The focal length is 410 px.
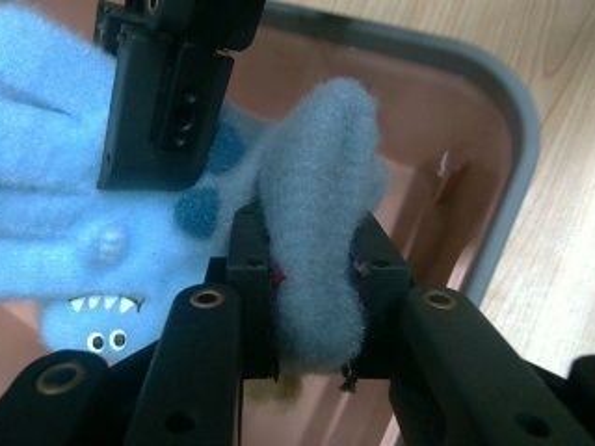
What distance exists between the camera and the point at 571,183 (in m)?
0.204

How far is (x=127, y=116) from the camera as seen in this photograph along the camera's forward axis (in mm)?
84

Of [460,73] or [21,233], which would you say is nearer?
[21,233]

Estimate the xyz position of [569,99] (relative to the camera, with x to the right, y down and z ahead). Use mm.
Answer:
(137, -63, 215)

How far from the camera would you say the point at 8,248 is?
0.089m

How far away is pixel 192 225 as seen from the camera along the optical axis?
3.51 inches

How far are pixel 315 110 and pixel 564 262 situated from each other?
0.540 ft

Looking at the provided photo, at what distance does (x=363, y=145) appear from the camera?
8.9cm

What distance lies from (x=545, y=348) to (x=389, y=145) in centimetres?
11.5

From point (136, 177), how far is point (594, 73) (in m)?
0.234

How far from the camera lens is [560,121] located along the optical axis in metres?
0.213

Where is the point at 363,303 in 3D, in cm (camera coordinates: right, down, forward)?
(1.2, 1.5, 7.8)

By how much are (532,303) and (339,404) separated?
99 millimetres

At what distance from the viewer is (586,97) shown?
21.4cm

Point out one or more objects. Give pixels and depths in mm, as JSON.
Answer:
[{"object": "glove", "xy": [54, 212], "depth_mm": 98}]

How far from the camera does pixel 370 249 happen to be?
0.268 feet

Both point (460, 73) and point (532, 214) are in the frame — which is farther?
point (532, 214)

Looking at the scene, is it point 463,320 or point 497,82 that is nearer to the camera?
point 463,320
